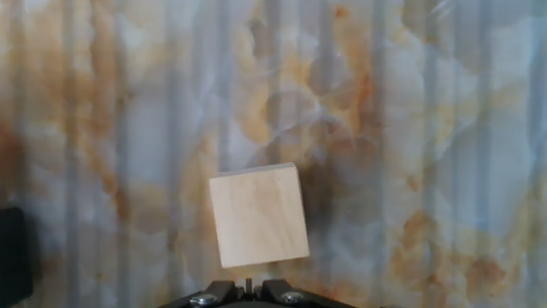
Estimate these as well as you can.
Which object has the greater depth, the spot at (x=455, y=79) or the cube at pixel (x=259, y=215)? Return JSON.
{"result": "spot at (x=455, y=79)"}
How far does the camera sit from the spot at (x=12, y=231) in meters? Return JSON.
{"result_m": 0.331}
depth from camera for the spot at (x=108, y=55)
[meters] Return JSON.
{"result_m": 0.353}
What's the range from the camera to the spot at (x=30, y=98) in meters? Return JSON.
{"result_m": 0.353}
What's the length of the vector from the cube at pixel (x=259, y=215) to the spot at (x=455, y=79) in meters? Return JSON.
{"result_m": 0.187}
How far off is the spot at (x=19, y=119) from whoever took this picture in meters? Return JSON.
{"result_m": 0.353}
